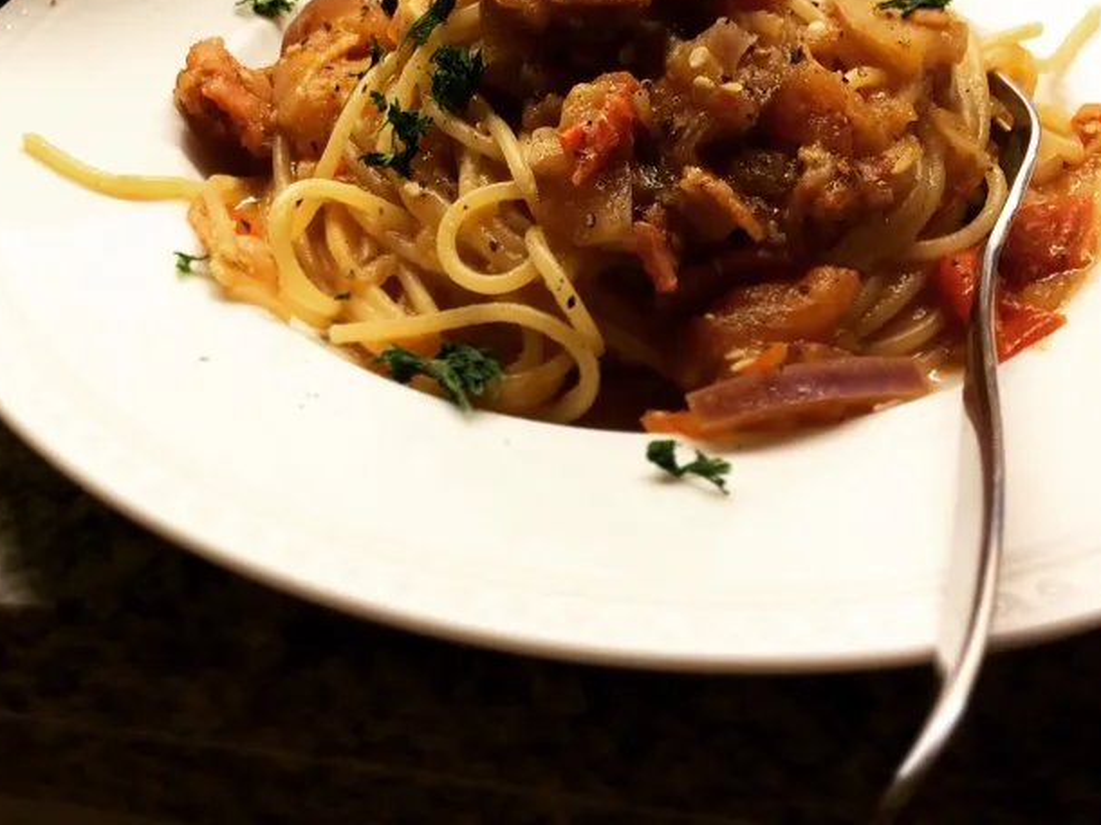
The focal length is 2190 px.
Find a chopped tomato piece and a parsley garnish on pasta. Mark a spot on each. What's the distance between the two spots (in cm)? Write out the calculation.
Chopped tomato piece: pixel (1008, 307), depth ~ 39.0 cm
Parsley garnish on pasta: pixel (446, 370), depth ~ 36.4 cm
Offset in the image plane ~ 10.1 cm
Depth offset = 39.0 - 36.4 = 2.6 cm
Distance = sqrt(offset in the image plane**2 + depth offset**2) = sqrt(10.1**2 + 2.6**2) = 10.4 cm
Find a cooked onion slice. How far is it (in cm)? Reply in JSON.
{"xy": [793, 399], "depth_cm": 35.1}
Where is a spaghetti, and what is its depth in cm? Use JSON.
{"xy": [639, 161], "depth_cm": 40.6}
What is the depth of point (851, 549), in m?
0.320
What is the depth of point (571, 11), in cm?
41.1
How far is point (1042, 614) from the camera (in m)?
0.305
